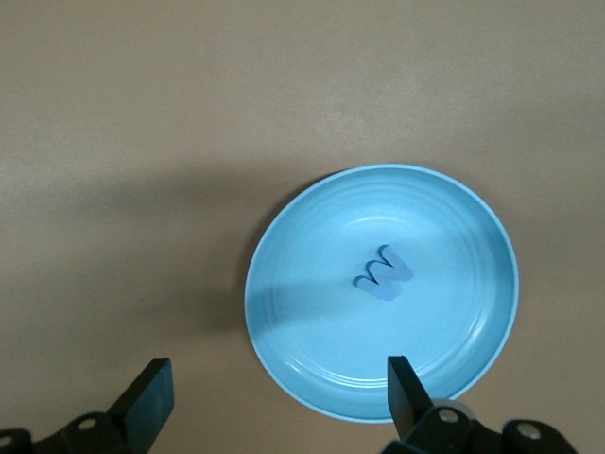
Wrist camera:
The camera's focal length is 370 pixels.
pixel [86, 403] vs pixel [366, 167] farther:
pixel [86, 403]
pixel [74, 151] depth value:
25.7 centimeters
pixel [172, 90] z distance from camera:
25.2 centimeters
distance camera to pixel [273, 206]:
27.0 centimeters
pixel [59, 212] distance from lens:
26.5 centimeters
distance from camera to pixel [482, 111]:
26.2 centimeters
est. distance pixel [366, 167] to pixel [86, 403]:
29.0 centimeters
